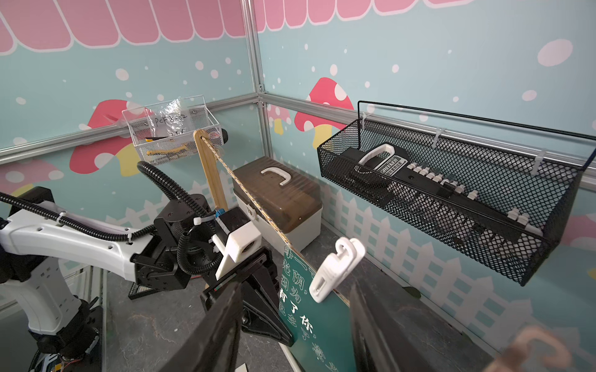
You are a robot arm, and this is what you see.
[INFO] forward reach from fingertips to the white clip at (338, 265): 1.5 inches
[INFO] sideways move to the white clip at (338, 265): right by 1.0 inches
